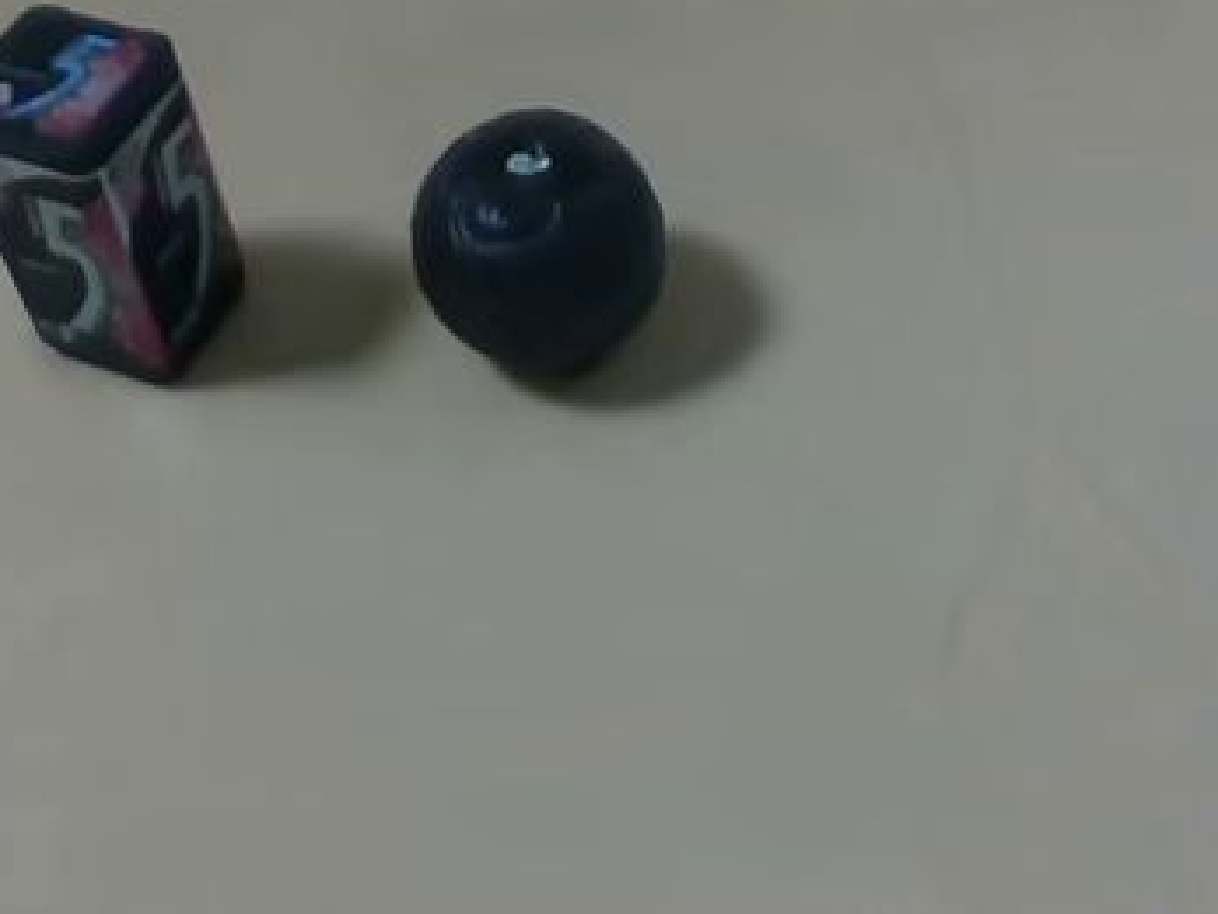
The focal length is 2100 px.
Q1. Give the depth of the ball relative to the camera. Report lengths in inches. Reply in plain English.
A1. 18.3 inches.

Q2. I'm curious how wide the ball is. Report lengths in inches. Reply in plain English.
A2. Probably around 2.4 inches.

